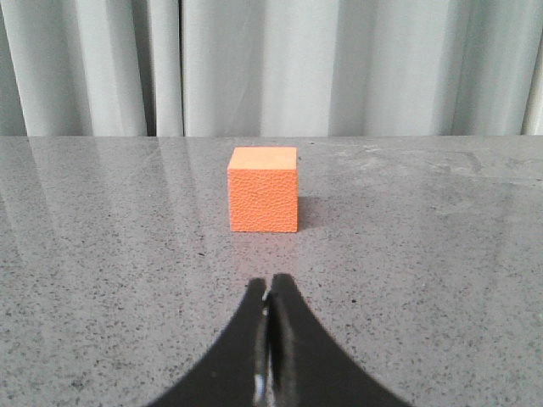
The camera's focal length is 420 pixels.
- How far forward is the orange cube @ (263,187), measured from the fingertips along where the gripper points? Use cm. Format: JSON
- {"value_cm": 23.9}
